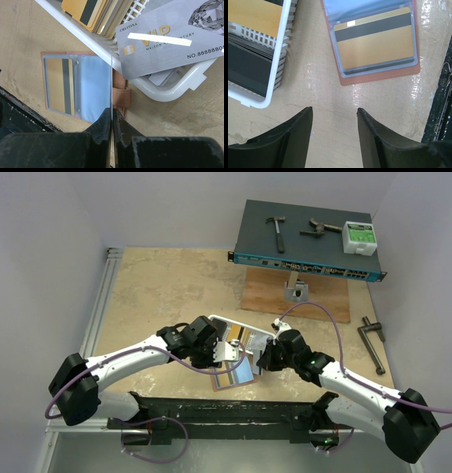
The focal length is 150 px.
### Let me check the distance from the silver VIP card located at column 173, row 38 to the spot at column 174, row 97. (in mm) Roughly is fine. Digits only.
49

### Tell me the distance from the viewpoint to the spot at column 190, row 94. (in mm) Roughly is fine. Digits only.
157

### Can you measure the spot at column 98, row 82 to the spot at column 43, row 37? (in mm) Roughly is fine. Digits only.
138

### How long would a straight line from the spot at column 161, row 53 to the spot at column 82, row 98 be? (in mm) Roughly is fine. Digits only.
133

